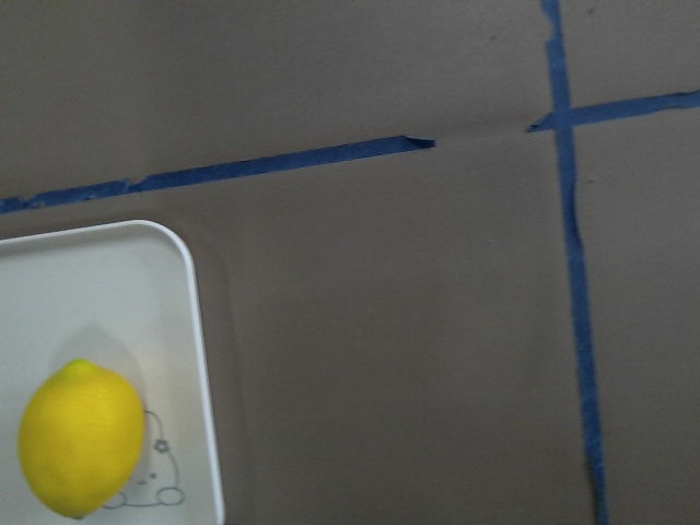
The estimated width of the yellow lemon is 6.8 cm.
